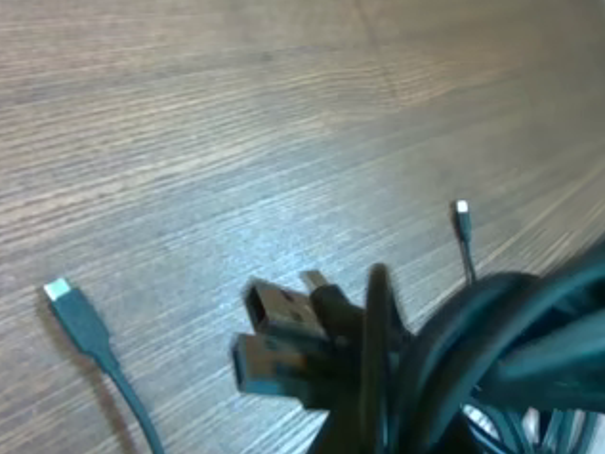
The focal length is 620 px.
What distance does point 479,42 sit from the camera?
49.4cm

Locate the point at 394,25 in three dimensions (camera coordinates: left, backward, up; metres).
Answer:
(-0.065, -0.427, 0.142)

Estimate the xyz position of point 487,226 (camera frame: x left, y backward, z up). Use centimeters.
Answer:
(-13.5, -43.6, 0.1)

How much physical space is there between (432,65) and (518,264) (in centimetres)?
16.1

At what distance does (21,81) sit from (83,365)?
11.6cm

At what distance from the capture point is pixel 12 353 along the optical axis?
0.24m

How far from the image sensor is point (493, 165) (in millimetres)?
462

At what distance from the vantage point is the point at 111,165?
279 mm

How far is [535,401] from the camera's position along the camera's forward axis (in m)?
0.12

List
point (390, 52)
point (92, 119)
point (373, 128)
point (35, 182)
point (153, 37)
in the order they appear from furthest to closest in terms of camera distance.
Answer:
point (390, 52) > point (373, 128) > point (153, 37) > point (92, 119) > point (35, 182)

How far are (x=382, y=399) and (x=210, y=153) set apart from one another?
23.8cm

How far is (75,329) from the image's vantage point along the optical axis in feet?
0.83

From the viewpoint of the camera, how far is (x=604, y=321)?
0.360 ft

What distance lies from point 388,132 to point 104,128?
0.592 feet

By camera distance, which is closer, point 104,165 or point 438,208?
point 104,165

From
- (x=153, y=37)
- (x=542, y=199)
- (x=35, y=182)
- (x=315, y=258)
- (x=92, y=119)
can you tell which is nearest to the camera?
(x=35, y=182)

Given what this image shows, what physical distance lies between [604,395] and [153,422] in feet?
0.63

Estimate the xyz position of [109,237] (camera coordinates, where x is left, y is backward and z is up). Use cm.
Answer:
(7.8, -27.1, -0.4)

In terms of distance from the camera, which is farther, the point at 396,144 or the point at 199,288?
the point at 396,144

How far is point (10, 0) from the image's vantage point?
10.67 inches

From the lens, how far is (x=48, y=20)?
0.914ft

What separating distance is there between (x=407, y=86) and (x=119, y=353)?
10.20 inches
